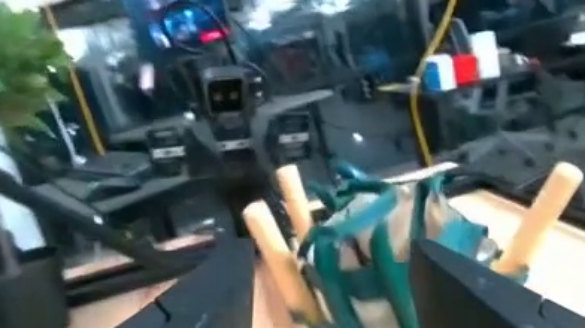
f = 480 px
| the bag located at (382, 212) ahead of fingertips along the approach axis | 161 mm. |
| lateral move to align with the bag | Right: 41 mm. |
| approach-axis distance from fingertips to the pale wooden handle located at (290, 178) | 265 mm. |
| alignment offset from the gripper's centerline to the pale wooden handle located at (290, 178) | Left: 14 mm, down: 84 mm. |
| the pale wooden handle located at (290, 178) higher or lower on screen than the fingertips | Higher. |
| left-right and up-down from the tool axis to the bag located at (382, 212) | Right: 41 mm, down: 66 mm. |
